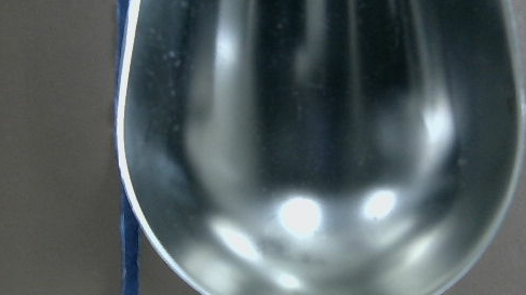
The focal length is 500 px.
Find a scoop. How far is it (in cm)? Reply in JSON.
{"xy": [321, 124], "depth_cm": 14.7}
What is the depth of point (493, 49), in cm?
15.0
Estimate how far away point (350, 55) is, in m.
0.148
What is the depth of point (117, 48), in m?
0.175
